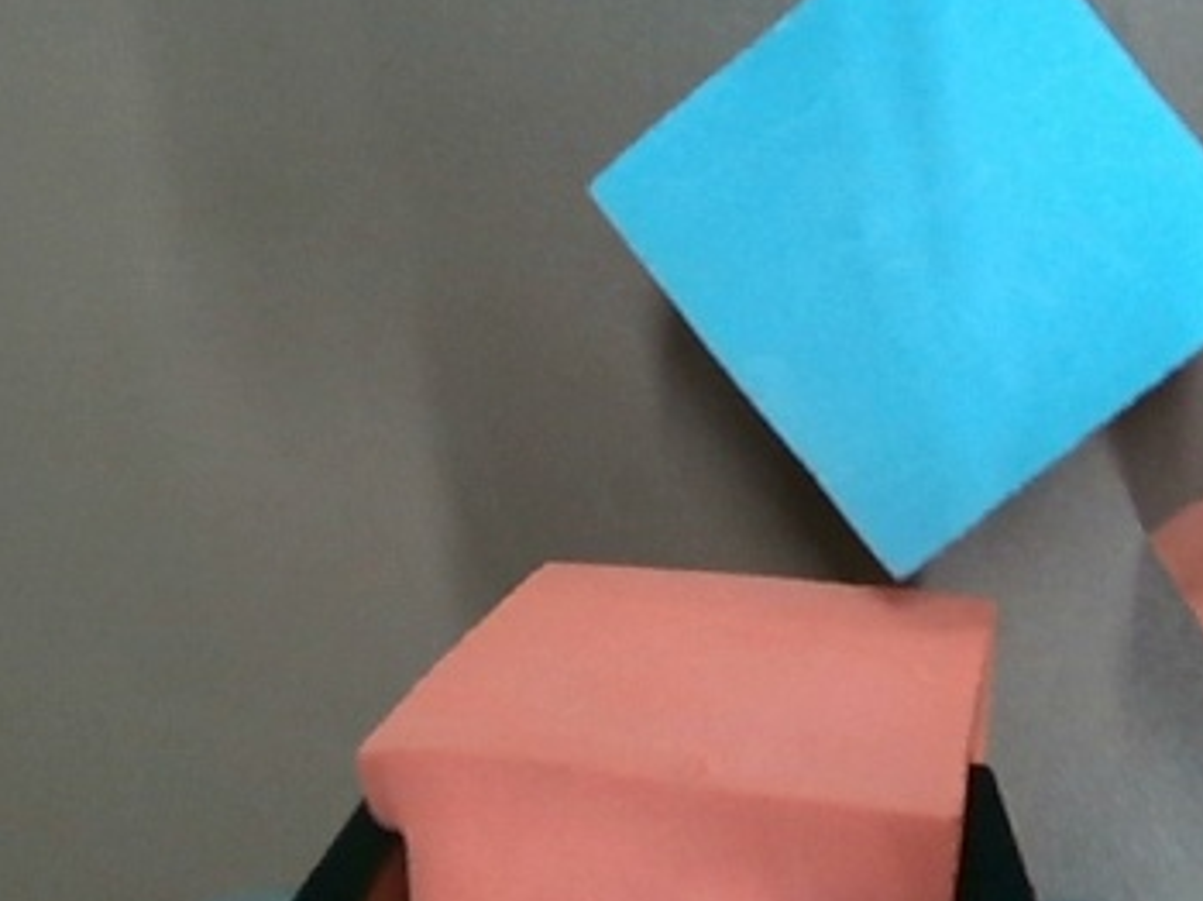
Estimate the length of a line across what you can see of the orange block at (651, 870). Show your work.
Real span: about 5.5 cm
Endpoints: (407, 870), (957, 870)
Span in pixels = 957 - 407 = 550 px
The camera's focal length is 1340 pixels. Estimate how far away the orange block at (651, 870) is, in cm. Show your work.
Depth = focal length * real span / span in pixels = 1340 * 5.5 / 550 = 13.4 cm
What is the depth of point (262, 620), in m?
0.235
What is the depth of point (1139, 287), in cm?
15.3
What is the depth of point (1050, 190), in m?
0.153
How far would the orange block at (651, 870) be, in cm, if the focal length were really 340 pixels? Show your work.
Depth = focal length * real span / span in pixels = 340 * 5.5 / 550 = 3.4 cm
